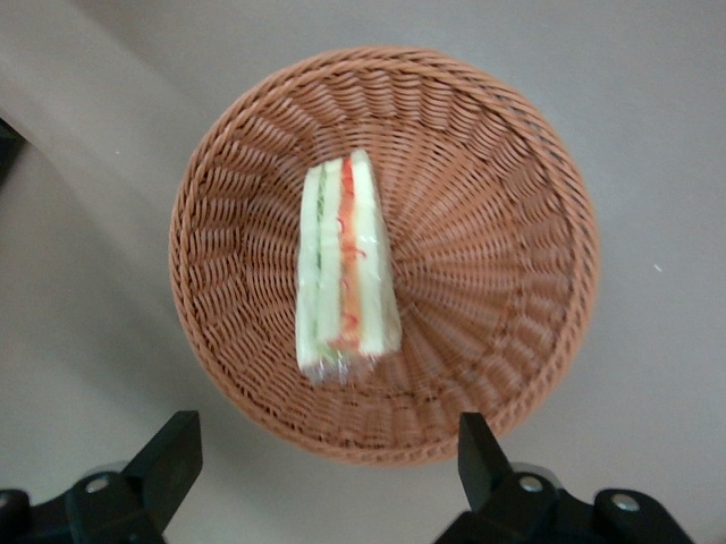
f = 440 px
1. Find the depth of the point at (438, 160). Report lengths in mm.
318
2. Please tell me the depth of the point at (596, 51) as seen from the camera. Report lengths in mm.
299
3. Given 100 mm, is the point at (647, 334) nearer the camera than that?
no
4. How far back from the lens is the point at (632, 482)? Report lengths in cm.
37.0
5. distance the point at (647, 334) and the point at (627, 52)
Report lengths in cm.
20.6
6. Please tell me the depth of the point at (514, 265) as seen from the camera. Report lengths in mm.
330
